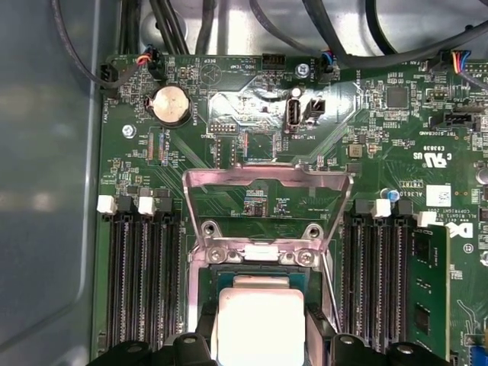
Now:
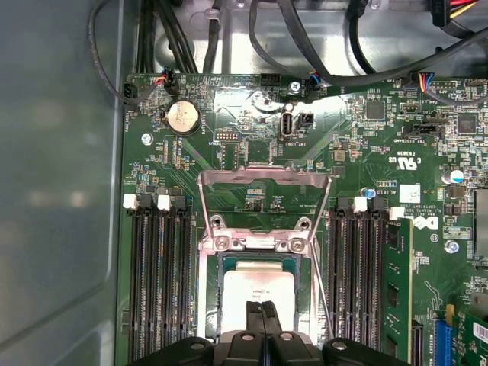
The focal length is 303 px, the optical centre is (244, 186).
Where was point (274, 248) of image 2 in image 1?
[278, 260]
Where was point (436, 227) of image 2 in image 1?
[470, 235]
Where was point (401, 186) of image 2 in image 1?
[428, 187]
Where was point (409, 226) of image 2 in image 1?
[445, 235]
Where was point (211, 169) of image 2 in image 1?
[204, 167]
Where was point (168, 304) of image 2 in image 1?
[152, 326]
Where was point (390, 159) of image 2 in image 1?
[415, 155]
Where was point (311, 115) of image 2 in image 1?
[322, 102]
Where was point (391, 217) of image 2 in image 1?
[420, 224]
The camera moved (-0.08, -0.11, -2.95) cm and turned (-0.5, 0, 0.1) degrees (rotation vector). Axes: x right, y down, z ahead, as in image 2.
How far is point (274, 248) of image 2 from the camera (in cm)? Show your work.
Match in image 1: (278, 260)
Lens distortion: small
Without the rotation = (278, 260) rotated by (0.5, 0, -0.1) degrees = (278, 257)
Shift in y = 257 − 248 = 9 px, too small to triangulate
Estimated depth ≈ 18.7 cm
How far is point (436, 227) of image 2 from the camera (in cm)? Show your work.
Match in image 1: (470, 235)
Lens distortion: small
Without the rotation = (470, 235) rotated by (0.5, 0, -0.1) degrees = (470, 232)
Shift in x = 470 − 436 = 34 px
Pixels from centre = 470 − 244 = 226 px
Depth = (focal length × move right − pixels from centre × move ahead) / shift = (303 × (-0.08) − 226 × (-2.95)) / 34 = (-24.24 − (-666.7)) / 34 = 642.46 / 34 = 18.9 cm
